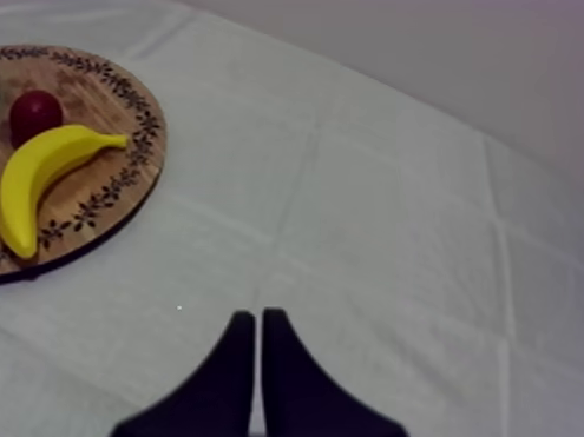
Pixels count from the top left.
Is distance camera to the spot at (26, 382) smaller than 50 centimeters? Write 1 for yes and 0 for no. 1
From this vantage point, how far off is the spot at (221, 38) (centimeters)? 55.7 centimeters.
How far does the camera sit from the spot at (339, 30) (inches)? 22.8 inches.
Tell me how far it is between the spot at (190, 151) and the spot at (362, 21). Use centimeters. 32.2 centimeters.
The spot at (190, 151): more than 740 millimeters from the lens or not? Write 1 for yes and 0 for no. 0
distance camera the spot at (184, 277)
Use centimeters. 30.3 centimeters.
